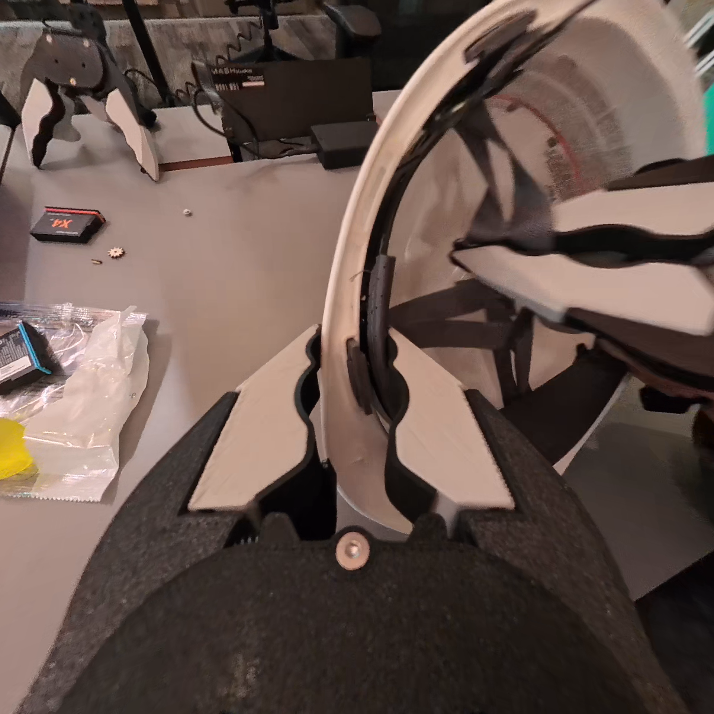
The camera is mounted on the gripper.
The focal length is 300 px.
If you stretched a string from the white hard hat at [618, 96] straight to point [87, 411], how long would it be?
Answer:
~373mm
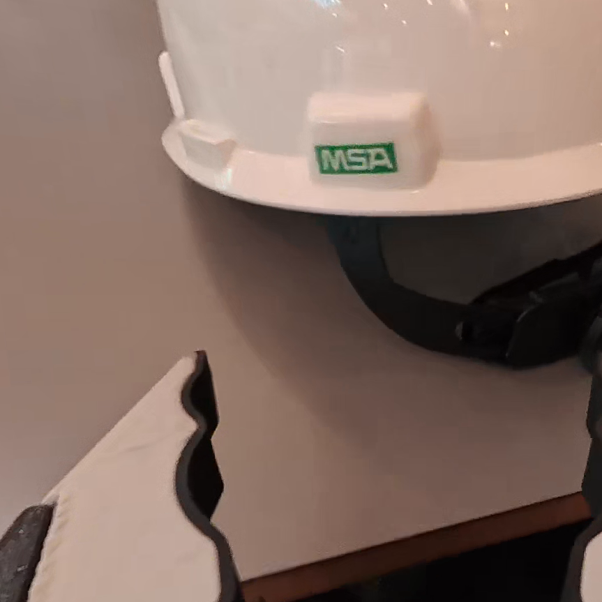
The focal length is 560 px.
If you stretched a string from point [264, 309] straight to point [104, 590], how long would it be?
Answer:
~185mm
